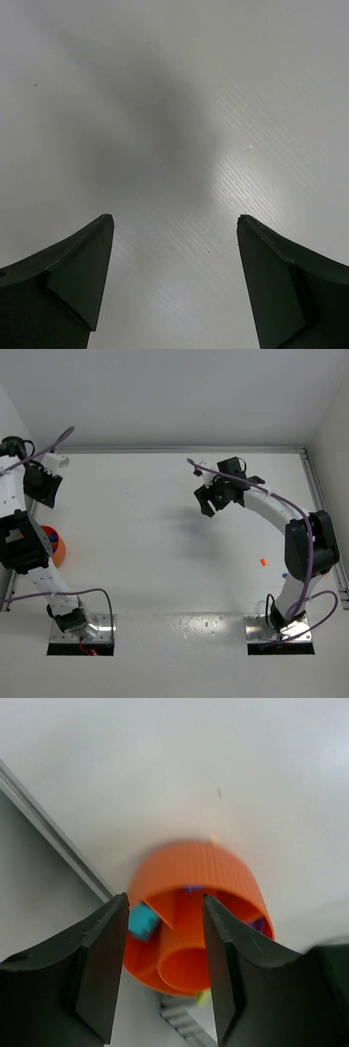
How far left/right must the TCP travel to sit in line with the orange bowl at x=198, y=864? (in cm)
=> 2.5 right
In gripper-forward terms, how far away is the orange bowl at x=198, y=864 from the tips? (in cm) Just the number.
=> 8.1
